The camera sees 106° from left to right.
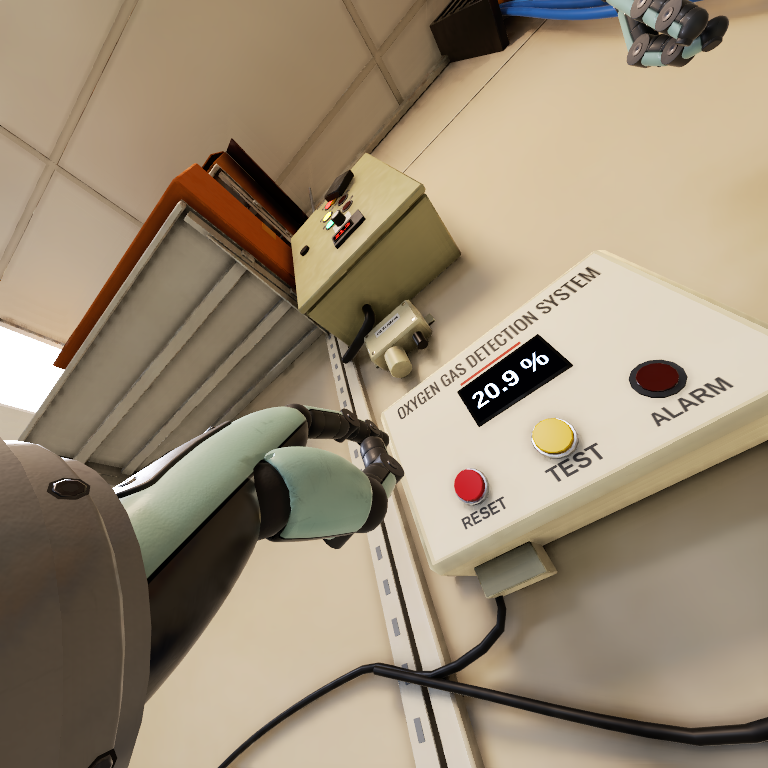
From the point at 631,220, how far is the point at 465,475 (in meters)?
0.424

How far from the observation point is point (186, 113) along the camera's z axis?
3.708ft

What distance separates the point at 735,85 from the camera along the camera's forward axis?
0.389 m

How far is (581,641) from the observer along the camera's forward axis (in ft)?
0.828

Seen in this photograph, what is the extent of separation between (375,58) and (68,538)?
1732 mm

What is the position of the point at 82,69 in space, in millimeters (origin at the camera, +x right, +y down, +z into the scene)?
(-1040, -1085, 1000)

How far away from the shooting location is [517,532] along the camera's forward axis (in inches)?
9.30

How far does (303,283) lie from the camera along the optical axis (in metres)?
0.624

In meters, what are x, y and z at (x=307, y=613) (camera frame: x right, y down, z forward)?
(-0.116, 0.348, 0.440)

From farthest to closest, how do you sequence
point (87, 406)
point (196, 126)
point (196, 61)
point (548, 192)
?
point (196, 126)
point (196, 61)
point (87, 406)
point (548, 192)

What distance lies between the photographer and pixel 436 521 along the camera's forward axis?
276 mm

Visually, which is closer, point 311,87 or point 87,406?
point 87,406

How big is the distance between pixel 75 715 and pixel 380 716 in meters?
0.446

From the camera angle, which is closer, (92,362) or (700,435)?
(700,435)

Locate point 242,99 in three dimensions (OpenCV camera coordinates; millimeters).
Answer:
(-558, -1122, 1143)

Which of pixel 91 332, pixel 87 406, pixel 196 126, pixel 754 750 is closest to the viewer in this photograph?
pixel 754 750

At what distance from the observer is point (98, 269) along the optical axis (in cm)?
139.5

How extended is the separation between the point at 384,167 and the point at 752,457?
726 millimetres

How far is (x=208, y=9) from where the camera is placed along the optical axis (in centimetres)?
98.4

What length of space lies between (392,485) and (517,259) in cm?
50.4

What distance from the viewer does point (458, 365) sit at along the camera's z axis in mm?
343

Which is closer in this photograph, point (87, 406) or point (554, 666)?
point (554, 666)

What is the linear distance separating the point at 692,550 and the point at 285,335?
0.827 m
